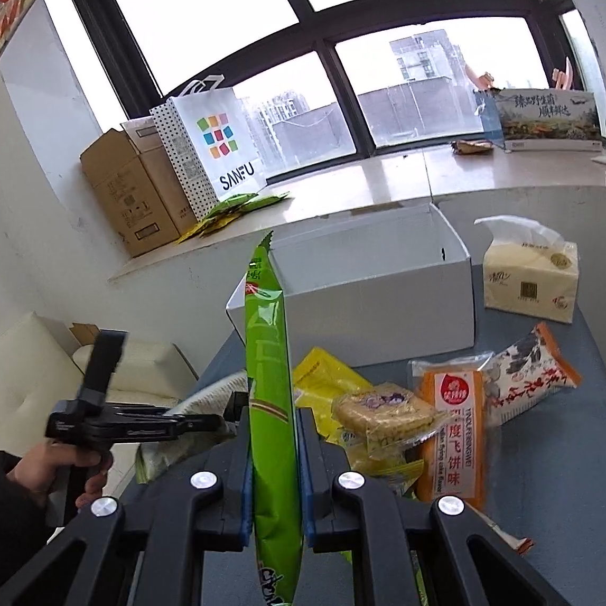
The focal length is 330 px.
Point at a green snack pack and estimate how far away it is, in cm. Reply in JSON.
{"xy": [278, 518], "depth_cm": 7.5}
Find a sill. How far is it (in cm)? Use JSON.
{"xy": [433, 175], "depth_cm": 51.7}
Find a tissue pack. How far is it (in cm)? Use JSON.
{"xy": [530, 268], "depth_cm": 28.8}
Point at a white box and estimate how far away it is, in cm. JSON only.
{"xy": [380, 287], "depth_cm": 32.0}
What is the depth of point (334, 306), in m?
0.348
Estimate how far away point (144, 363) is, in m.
0.934
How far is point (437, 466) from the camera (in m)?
0.221
